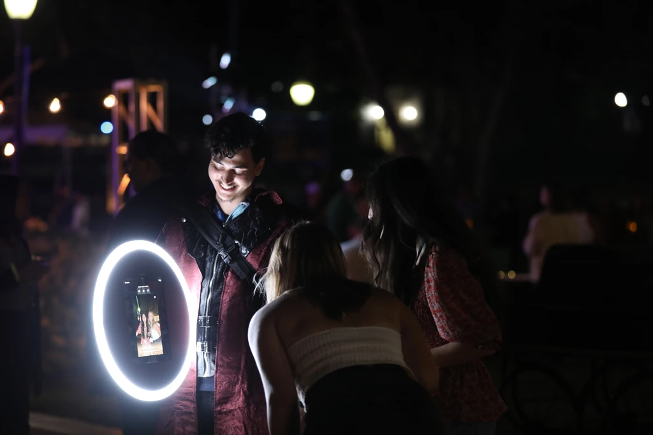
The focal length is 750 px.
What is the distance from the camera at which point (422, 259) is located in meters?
2.94

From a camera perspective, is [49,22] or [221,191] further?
[49,22]

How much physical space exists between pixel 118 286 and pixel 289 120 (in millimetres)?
17581

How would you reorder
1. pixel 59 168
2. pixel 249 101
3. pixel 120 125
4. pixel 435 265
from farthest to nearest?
1. pixel 59 168
2. pixel 249 101
3. pixel 120 125
4. pixel 435 265

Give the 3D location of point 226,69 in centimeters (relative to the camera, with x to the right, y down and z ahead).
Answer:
(-150, -222, 1117)

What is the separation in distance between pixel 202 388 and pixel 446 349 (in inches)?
42.0

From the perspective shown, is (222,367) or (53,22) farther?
(53,22)

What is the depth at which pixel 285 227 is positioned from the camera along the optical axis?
330cm

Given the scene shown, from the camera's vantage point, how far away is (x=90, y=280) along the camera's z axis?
8.27 m

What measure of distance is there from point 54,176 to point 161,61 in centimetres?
2340

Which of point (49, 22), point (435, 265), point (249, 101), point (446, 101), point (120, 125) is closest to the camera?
point (435, 265)

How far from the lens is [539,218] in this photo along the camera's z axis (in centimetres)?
879

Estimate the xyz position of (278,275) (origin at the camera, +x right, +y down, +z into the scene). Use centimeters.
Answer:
(-17, 21, 268)

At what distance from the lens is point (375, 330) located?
2.46 meters

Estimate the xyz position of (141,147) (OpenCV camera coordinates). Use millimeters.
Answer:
(-1048, -395, 4230)

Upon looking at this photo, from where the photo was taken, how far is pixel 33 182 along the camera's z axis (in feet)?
107

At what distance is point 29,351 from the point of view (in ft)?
17.2

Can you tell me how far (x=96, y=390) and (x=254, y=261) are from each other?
5.21 meters

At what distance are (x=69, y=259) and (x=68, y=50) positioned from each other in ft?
10.6

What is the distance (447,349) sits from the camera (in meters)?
2.86

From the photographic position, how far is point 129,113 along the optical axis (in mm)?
9008

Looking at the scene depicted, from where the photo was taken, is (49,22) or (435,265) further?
(49,22)

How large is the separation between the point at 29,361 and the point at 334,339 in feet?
11.8
